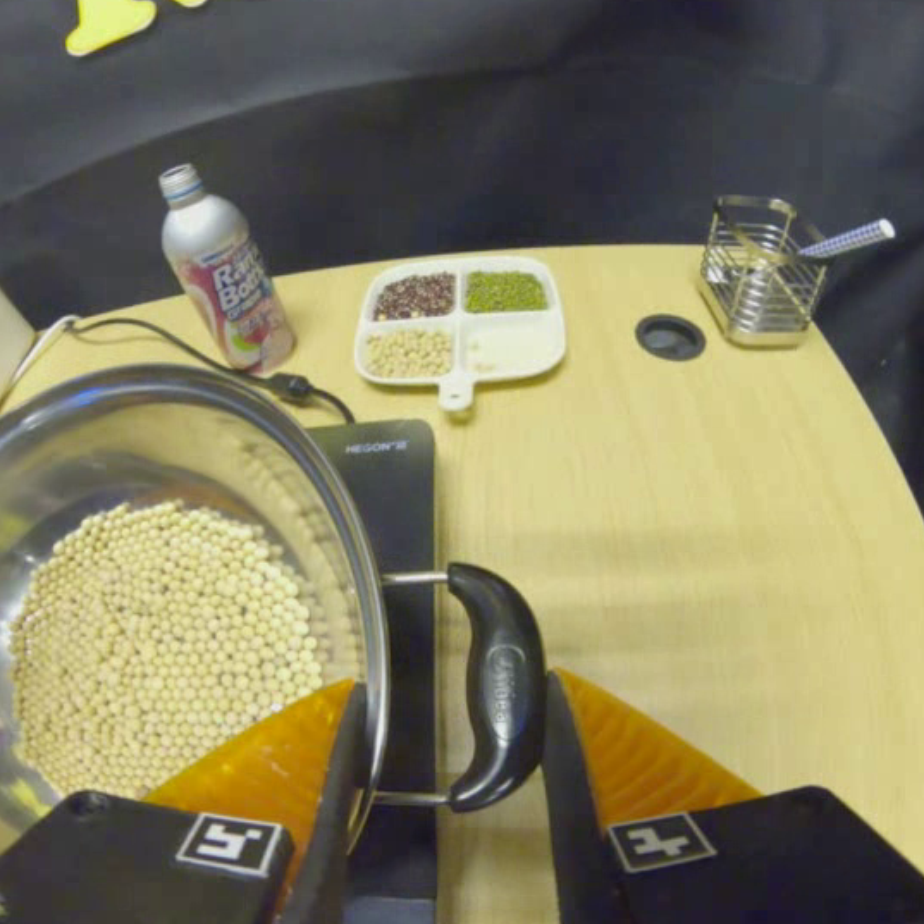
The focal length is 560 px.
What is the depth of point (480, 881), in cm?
18.7
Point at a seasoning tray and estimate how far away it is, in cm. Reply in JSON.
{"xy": [510, 346], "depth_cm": 38.9}
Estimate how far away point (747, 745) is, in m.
0.213
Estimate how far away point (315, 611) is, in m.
0.206
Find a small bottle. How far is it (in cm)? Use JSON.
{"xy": [210, 252], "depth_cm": 33.5}
